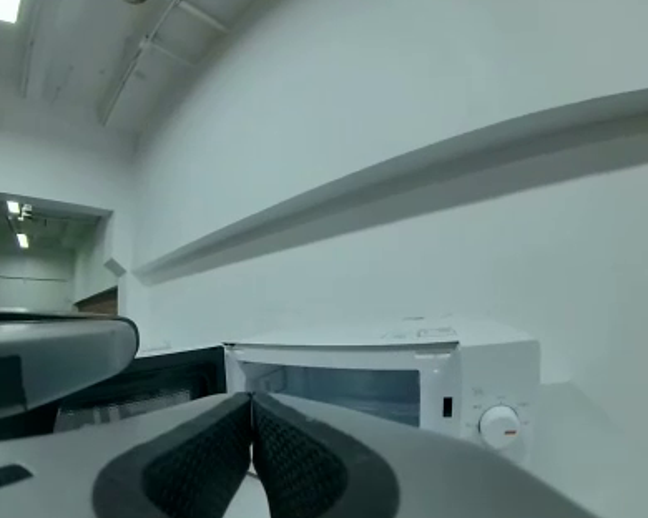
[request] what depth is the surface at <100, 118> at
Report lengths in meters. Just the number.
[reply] 1.73
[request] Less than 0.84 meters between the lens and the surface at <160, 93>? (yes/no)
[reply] No
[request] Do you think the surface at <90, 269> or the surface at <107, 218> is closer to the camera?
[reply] surface at <107, 218>
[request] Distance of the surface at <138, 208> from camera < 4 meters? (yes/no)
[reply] Yes
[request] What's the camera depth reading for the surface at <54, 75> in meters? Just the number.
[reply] 1.11
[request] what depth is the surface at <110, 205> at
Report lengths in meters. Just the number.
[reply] 1.76
